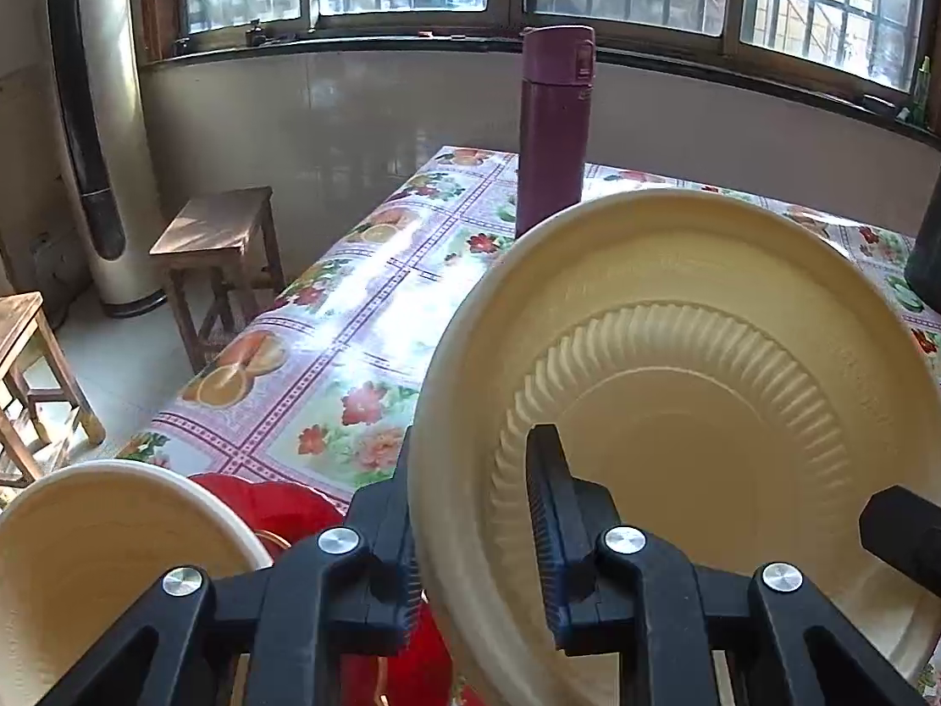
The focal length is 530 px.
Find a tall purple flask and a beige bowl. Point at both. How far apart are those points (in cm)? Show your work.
Tall purple flask: pixel (558, 57), depth ≈ 38.9 cm
Beige bowl: pixel (714, 366), depth ≈ 14.2 cm
Offset across the image ≈ 22.0 cm
Depth offset = 38.9 - 14.2 = 24.7 cm
Distance = √(offset across the image² + depth offset²) = √(22.0² + 24.7²) = 33.1 cm
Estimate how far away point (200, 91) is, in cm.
151.9
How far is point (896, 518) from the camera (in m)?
0.089
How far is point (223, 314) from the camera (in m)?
1.527
